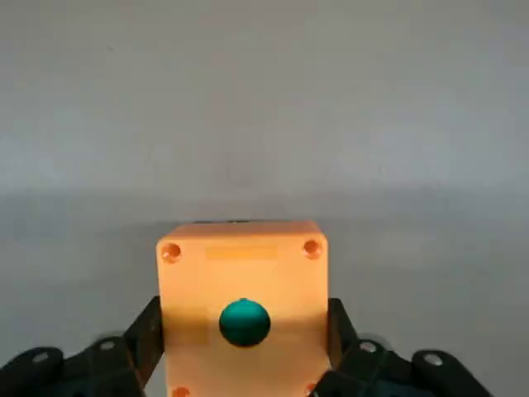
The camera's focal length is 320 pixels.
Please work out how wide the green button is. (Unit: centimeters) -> 2.2 centimetres
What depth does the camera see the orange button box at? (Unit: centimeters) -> 13.7 centimetres
